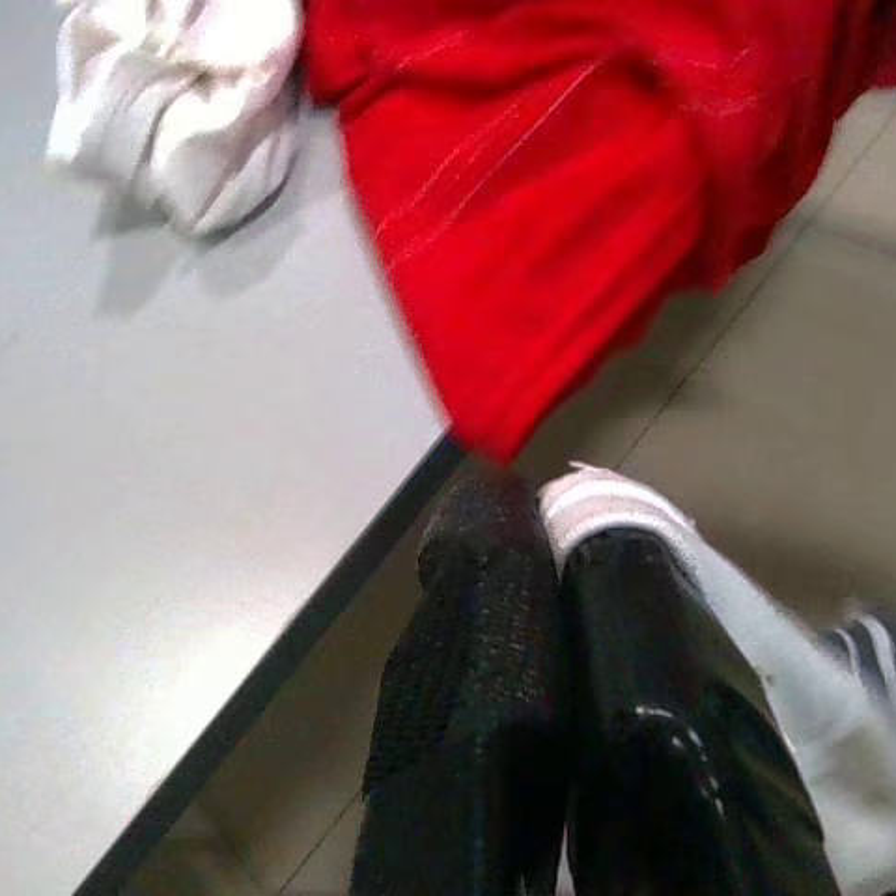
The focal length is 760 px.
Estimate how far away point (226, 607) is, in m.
0.218
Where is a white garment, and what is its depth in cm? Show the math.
Location: (178, 92)
Opposite edges: (57, 104), (292, 120)
Size in the image = sqrt((292 - 57)^2 + (120 - 104)^2) = 236 px
Real size ≈ 8.9 cm
Distance = focal length * real size / size in the image = 760 * 8.9 / 236 = 28.7 cm
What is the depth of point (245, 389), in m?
0.255
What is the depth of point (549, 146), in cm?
23.6
